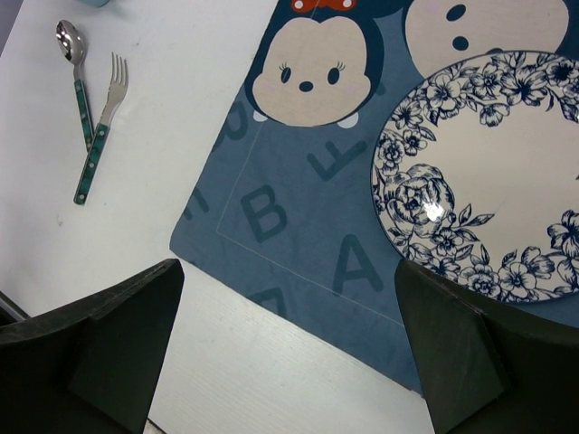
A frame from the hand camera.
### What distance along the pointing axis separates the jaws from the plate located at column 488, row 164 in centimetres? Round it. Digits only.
16

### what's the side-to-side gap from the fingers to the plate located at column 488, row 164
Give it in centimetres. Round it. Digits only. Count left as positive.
-18

